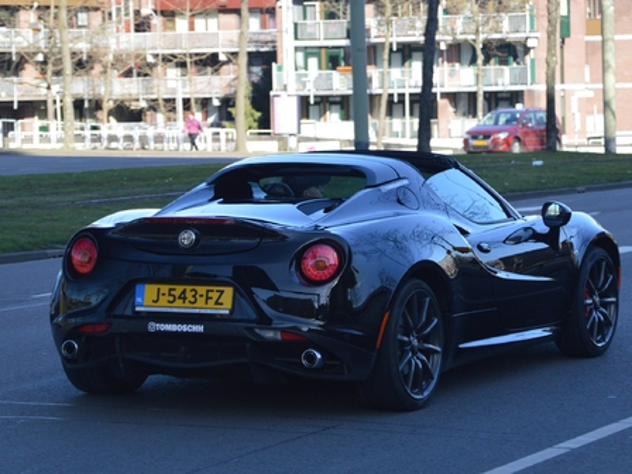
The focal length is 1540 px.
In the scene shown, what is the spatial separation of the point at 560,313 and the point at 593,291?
42 centimetres

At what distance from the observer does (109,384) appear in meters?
8.31

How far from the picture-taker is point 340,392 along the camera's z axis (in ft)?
27.4

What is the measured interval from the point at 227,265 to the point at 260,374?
0.54 m

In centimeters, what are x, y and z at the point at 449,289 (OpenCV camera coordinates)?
(69, 28, 800)

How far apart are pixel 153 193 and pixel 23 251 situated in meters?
8.49

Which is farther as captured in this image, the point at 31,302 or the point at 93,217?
the point at 93,217

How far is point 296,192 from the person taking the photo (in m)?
8.44

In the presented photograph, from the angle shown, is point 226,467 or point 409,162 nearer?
point 226,467

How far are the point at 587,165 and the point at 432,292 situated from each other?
30.6 meters

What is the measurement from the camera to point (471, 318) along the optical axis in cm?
825

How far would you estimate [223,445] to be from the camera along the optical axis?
7.05 metres

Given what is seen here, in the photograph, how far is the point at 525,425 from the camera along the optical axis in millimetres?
7406

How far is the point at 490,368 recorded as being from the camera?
30.4 feet

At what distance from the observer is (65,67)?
53.9 metres

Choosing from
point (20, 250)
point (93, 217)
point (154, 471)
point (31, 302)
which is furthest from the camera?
point (93, 217)

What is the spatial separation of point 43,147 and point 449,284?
58.3 meters

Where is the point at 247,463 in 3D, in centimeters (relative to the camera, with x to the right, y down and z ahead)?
(-30, 98, 665)

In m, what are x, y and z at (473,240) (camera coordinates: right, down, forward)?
(0.86, 0.02, 8.39)

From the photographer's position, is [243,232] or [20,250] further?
[20,250]

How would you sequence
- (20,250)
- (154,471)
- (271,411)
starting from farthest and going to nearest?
(20,250)
(271,411)
(154,471)

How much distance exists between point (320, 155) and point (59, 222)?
13.4m

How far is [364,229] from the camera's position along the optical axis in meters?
7.63
